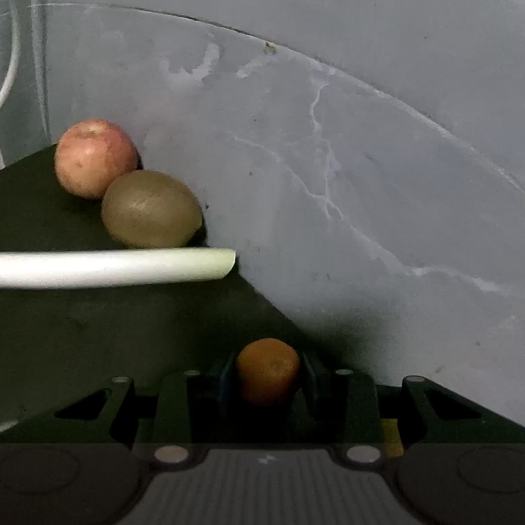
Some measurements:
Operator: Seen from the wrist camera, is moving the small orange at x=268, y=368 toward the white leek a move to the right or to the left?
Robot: left
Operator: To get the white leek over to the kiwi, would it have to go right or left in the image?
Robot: right
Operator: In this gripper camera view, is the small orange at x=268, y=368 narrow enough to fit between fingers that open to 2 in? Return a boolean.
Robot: true
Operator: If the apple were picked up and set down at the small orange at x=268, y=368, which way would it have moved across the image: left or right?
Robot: right
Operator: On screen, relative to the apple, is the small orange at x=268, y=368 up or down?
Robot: down
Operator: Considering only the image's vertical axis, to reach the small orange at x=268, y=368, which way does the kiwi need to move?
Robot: down
